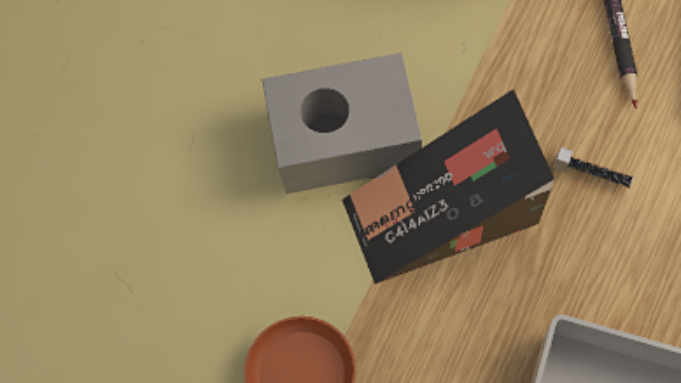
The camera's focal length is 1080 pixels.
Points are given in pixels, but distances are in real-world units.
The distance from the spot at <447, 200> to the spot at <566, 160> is 7.9 centimeters.
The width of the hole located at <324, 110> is 2.7 centimeters.
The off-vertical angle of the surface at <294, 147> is 90 degrees.
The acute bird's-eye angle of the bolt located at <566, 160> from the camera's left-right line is 22 degrees.
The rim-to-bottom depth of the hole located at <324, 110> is 3.5 centimeters.
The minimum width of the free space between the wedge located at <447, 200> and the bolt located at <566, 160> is 2.0 centimeters.
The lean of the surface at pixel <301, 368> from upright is 90 degrees.
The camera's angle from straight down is 21 degrees.
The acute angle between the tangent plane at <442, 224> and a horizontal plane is 35 degrees.
